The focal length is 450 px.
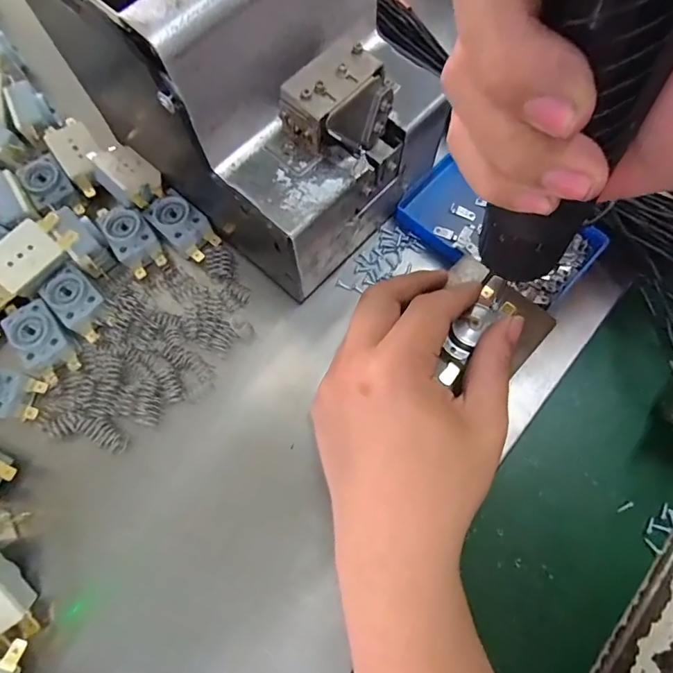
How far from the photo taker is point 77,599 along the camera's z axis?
24.9 centimetres

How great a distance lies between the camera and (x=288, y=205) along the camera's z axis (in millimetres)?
213

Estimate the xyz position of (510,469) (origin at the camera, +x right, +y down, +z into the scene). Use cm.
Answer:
(10.2, 7.8, 26.5)

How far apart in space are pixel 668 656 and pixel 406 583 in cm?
17.6

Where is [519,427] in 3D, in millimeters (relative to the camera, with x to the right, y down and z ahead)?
(104, 52, 258)

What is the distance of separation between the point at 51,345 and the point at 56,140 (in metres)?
0.140

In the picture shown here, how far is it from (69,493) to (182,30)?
26.1 centimetres

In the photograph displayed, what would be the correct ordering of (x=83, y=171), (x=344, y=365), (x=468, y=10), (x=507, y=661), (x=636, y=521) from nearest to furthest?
(x=468, y=10), (x=344, y=365), (x=507, y=661), (x=636, y=521), (x=83, y=171)

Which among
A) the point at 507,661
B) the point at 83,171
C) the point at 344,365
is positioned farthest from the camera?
the point at 83,171

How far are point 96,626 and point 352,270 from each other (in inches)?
9.84

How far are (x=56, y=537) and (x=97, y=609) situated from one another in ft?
0.155

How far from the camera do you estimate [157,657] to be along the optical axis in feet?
0.841

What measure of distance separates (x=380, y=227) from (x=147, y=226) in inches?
5.82

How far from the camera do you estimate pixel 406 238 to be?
0.293 m

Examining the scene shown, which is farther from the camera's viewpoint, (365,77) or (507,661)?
(507,661)

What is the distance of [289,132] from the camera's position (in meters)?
0.221

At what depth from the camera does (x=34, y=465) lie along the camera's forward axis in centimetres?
27.0

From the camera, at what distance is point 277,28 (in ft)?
0.634

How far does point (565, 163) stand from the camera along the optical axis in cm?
11.5

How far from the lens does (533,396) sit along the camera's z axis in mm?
261

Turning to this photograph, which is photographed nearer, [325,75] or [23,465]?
[325,75]

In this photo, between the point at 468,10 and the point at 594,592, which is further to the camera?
the point at 594,592

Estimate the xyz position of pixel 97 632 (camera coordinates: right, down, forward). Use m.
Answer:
(-0.130, 0.161, 0.246)
